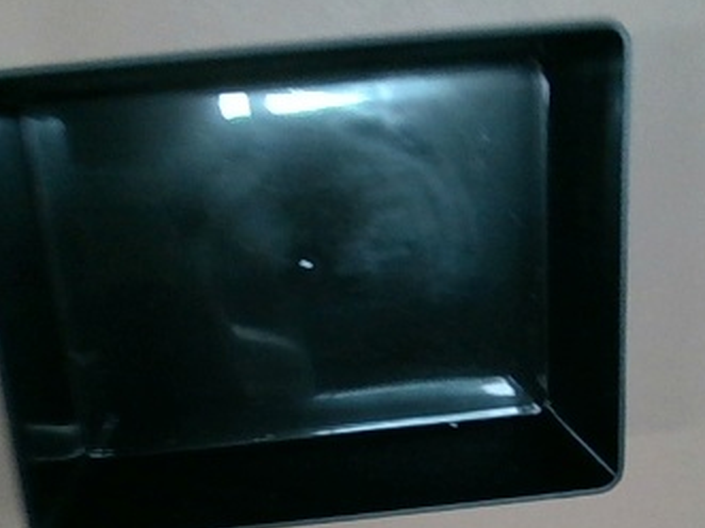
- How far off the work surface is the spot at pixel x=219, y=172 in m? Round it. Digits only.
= 0.00
